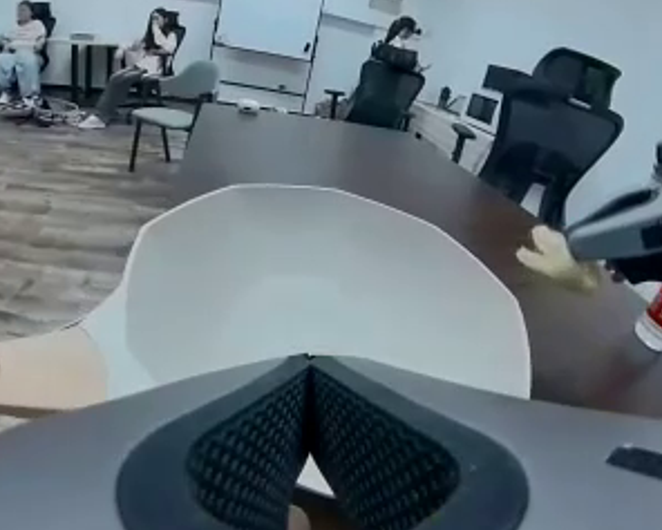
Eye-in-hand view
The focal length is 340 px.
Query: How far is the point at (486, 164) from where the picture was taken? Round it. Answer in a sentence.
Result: By my estimate, the point at (486, 164) is 137 cm from the camera.
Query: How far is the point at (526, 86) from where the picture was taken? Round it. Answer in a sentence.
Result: By my estimate, the point at (526, 86) is 108 cm from the camera.
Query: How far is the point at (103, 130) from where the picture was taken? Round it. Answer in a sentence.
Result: By my estimate, the point at (103, 130) is 255 cm from the camera.
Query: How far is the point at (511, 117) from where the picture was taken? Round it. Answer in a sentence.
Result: By my estimate, the point at (511, 117) is 118 cm from the camera.
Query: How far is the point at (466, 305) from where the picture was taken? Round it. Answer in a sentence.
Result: By my estimate, the point at (466, 305) is 31 cm from the camera.
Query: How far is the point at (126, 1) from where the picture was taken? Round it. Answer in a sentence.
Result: By my estimate, the point at (126, 1) is 288 cm from the camera.
